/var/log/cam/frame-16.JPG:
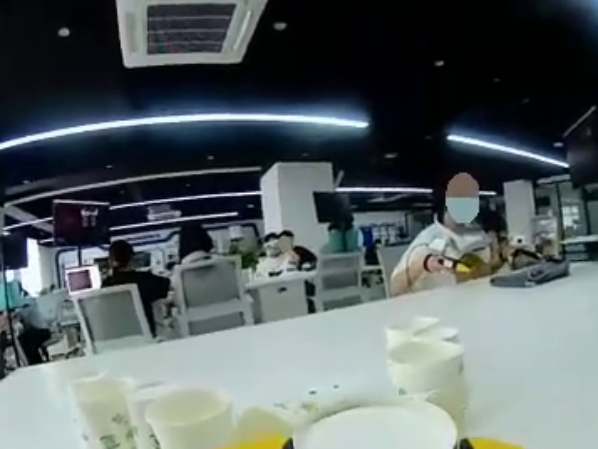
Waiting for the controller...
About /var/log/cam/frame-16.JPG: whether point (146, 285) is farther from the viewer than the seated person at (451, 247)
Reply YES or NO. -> YES
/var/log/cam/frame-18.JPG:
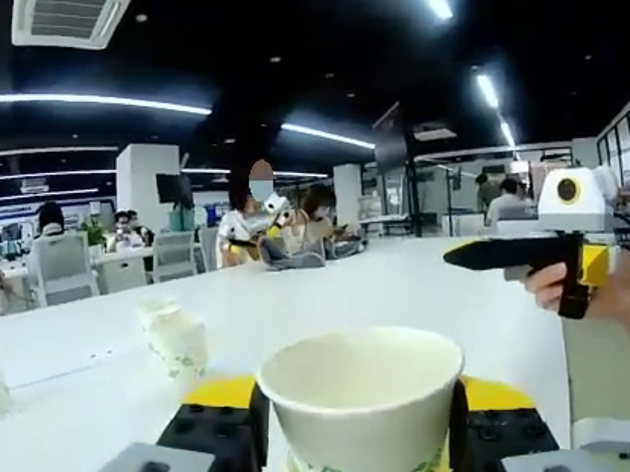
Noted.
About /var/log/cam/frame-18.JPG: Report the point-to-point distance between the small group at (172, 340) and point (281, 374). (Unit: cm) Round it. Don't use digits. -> Twenty-five centimetres
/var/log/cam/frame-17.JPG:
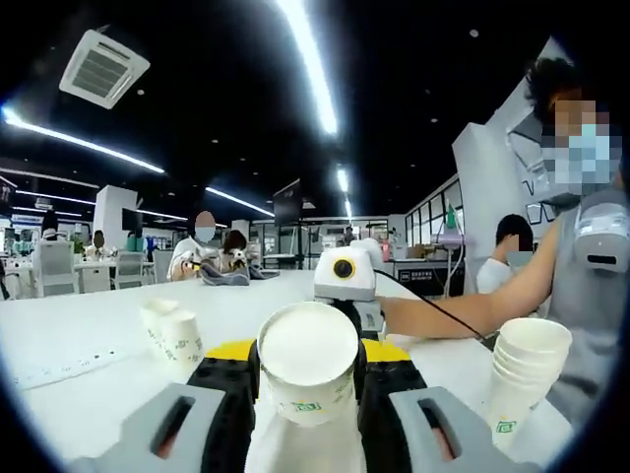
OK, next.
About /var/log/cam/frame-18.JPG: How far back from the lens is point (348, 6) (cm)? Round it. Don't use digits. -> Two hundred twenty-six centimetres
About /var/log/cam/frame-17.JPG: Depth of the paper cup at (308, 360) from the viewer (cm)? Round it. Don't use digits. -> Nine centimetres
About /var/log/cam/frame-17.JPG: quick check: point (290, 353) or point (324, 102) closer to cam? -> Point (290, 353)
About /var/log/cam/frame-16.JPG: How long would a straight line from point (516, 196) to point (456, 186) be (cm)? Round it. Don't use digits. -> Four hundred forty-nine centimetres
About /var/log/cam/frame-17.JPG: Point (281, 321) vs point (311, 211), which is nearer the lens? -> Point (281, 321)
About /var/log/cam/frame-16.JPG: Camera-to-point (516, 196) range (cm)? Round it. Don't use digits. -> Four hundred eighty-nine centimetres
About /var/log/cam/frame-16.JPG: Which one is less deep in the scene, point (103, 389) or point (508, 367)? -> Point (103, 389)
